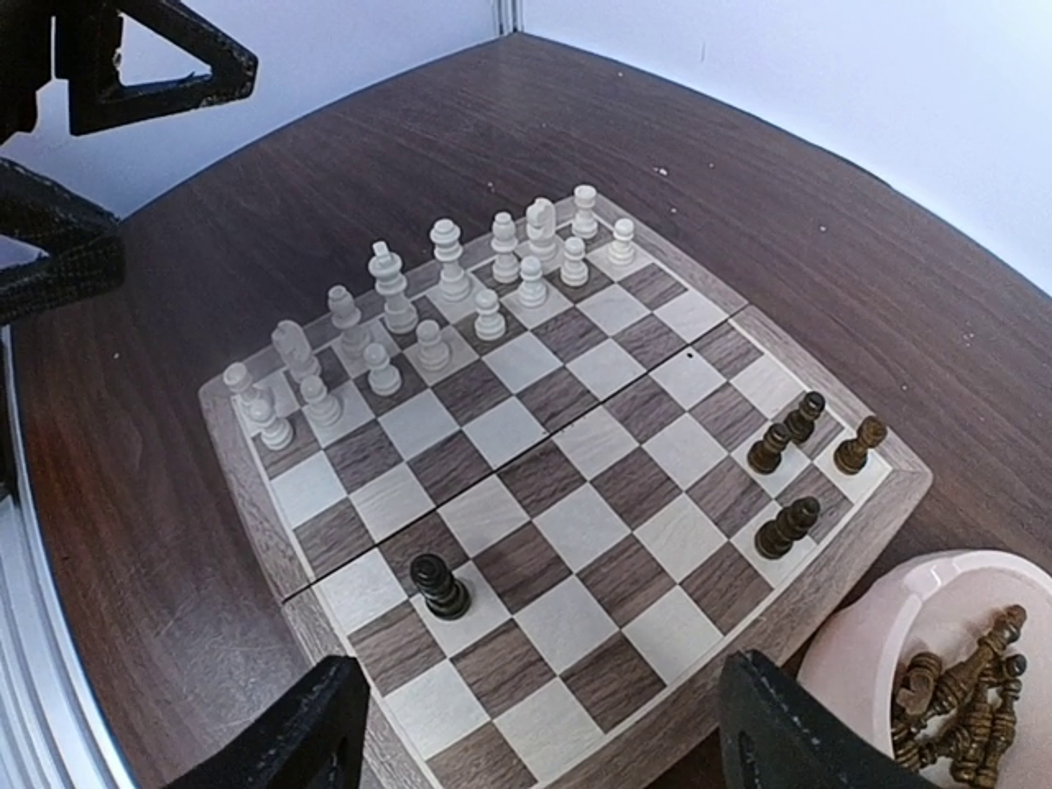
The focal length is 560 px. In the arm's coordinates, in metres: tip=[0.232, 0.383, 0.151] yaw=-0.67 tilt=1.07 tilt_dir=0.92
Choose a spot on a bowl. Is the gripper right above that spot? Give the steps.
Bowl: pixel (937, 600)
Going straight down, the gripper lands at: (555, 724)
Gap right in the image ≈ 0.172 m
Gap up in the image ≈ 0.028 m
Image right, in the arm's axes = (cos(yaw), sin(yaw)) = (cos(-0.67), sin(-0.67)) = (0.784, -0.621)
Image up, in the arm's axes = (-sin(yaw), cos(yaw)) = (0.621, 0.784)
Move = gap right * image right + gap up * image up = 0.172 * (0.784, -0.621) + 0.028 * (0.621, 0.784) = (0.152, -0.085) m
Goal = tip + move = (0.232, 0.383) + (0.152, -0.085) = (0.384, 0.298) m
Distance to move = sqrt(0.152^2 + (-0.085)^2) = 0.174 m
Lined up (within 0.02 m)? 0.174 >= 0.02, so no
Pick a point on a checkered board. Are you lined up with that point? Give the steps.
Checkered board: pixel (567, 464)
Going straight down, the gripper lands at: (555, 724)
Gap right in the image ≈ 0.009 m
Gap up in the image ≈ 0.111 m
Image right, in the arm's axes = (cos(yaw), sin(yaw)) = (cos(-0.67), sin(-0.67)) = (0.784, -0.621)
Image up, in the arm's axes = (-sin(yaw), cos(yaw)) = (0.621, 0.784)
Move = gap right * image right + gap up * image up = 0.009 * (0.784, -0.621) + 0.111 * (0.621, 0.784) = (0.076, 0.081) m
Goal = tip + move = (0.232, 0.383) + (0.076, 0.081) = (0.308, 0.464) m
Distance to move = sqrt(0.076^2 + 0.081^2) = 0.111 m
Lined up (within 0.02 m)? 0.111 >= 0.02, so no
